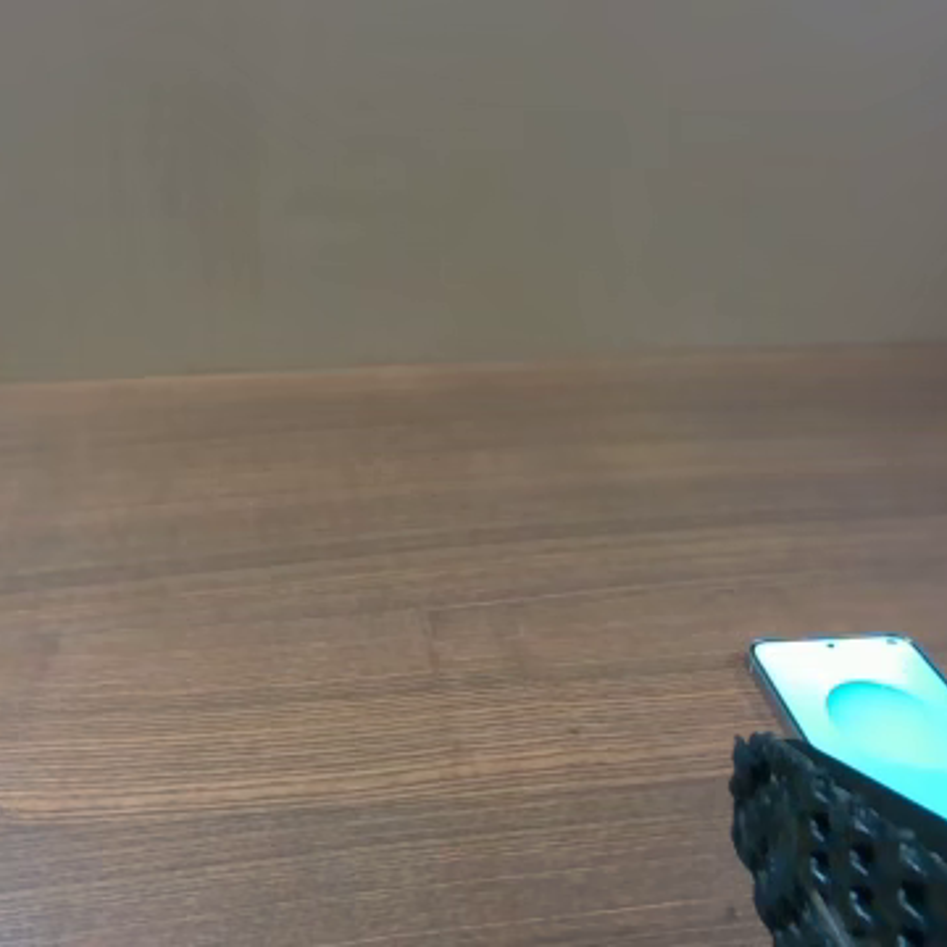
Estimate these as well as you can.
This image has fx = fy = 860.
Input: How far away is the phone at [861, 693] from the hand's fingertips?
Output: 31.4 cm
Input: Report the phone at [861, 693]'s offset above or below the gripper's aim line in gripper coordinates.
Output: down by 15.1 cm
